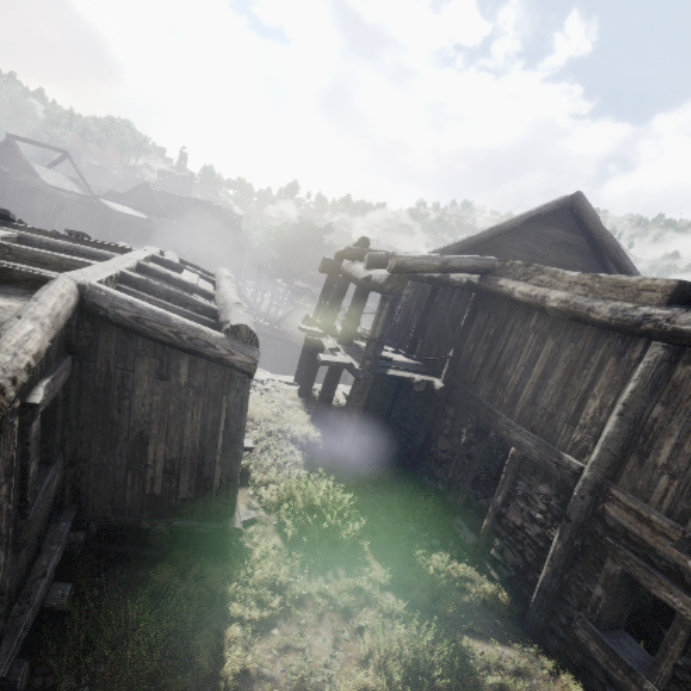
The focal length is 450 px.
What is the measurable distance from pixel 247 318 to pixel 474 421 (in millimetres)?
5391

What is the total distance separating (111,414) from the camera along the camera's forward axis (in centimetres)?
580

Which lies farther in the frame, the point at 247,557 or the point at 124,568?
the point at 247,557

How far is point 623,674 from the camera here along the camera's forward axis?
5.37m

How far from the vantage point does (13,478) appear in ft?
11.9

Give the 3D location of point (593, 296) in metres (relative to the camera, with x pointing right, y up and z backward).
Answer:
(4.06, 0.78, -7.59)

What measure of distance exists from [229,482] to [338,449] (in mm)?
4618

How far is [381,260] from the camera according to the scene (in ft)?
39.8

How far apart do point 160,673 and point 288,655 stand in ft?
4.95

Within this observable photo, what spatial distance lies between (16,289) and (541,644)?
28.2 feet

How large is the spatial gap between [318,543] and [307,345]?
10338 millimetres

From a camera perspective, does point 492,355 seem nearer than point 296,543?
No

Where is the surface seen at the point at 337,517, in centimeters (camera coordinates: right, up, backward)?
(-16, -307, -776)

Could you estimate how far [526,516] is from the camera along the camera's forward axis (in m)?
7.54

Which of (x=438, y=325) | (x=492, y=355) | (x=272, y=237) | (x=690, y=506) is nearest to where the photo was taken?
(x=690, y=506)

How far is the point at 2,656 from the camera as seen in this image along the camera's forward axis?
3.73m

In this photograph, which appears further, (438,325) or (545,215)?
(545,215)

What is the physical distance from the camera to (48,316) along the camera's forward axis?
4.37 m

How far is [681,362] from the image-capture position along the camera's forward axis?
19.6 ft

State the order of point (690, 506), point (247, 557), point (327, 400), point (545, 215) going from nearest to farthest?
1. point (690, 506)
2. point (247, 557)
3. point (327, 400)
4. point (545, 215)

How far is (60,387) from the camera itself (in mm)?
4830

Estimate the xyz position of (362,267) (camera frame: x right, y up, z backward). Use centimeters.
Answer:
(45, 216, -1277)

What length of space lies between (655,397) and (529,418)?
2.30 m
